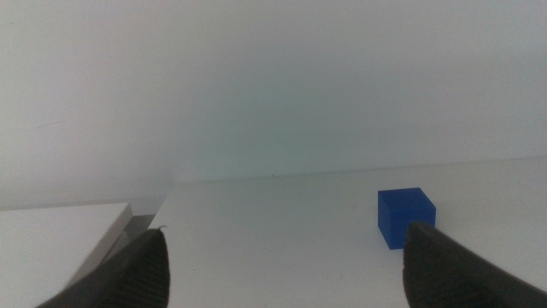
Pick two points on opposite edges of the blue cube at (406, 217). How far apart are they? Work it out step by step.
Actual size ≈ 6.9 cm
Endpoints: (377, 220), (435, 215)
Size in the image = √((435 − 377)² + (220 − 215)²) = 58 px
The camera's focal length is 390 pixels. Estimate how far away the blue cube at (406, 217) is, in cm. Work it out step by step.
Distance from the camera = focal length × actual size ÷ size in the image = 390 × 6.9 ÷ 58 = 46.4 cm
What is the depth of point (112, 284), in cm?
8.4
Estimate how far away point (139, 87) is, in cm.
61.9
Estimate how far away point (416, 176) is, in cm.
61.5
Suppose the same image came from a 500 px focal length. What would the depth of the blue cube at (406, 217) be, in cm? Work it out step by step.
Distance from the camera = focal length × actual size ÷ size in the image = 500 × 6.9 ÷ 58 = 59.5 cm
